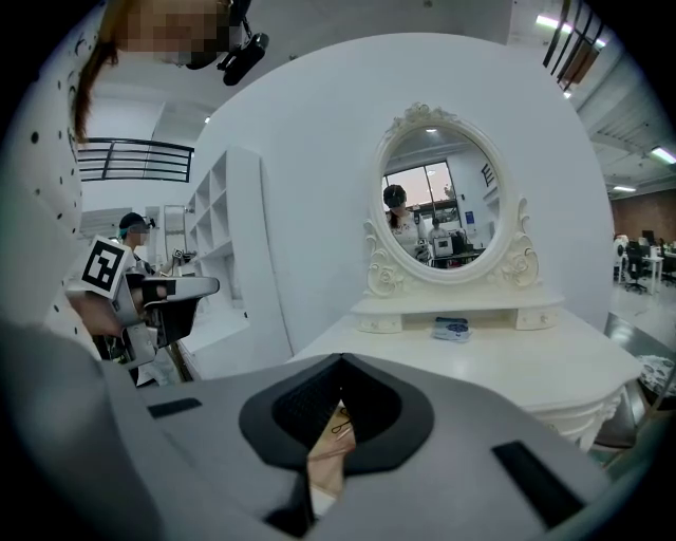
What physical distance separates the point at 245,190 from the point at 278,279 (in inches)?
23.85

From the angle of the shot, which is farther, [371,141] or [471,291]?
[371,141]

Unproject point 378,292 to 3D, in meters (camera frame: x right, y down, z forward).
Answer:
(0.157, 0.077, 0.642)

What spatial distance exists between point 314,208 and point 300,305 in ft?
1.850

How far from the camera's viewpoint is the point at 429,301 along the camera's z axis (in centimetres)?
50.7

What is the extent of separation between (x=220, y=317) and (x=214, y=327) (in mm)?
205

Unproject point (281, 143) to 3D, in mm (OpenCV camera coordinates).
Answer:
(-371, -821, 808)

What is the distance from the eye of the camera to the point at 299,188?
79.7 centimetres

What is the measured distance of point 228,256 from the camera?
1.291 meters

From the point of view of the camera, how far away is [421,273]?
21.59 inches

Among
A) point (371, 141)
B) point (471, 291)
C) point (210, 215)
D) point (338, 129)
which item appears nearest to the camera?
point (471, 291)

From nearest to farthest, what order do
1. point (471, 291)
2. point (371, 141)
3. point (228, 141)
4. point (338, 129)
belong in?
point (471, 291)
point (371, 141)
point (338, 129)
point (228, 141)

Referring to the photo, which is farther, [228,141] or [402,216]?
[228,141]

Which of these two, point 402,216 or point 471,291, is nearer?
point 471,291

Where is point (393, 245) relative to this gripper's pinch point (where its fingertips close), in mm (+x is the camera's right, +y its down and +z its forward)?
(207, -157, 473)

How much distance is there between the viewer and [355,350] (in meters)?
0.473

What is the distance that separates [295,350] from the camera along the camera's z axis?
105.3cm

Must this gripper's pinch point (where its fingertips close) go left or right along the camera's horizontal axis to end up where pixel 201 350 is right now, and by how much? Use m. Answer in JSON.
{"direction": "left", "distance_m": 0.661}

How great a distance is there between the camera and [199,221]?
1.044 m

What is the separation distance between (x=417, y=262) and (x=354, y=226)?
1.012 feet

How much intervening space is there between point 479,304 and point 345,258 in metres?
0.550

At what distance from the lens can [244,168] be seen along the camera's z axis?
0.831m

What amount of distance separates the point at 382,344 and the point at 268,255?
0.858 metres

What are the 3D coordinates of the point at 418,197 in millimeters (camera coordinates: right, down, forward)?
(299, -292, 540)

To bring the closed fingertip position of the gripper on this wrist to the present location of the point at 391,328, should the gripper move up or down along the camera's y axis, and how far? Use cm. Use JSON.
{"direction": "down", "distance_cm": 13.7}

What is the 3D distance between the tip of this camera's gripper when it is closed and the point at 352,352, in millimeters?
410

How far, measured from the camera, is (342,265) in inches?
29.59
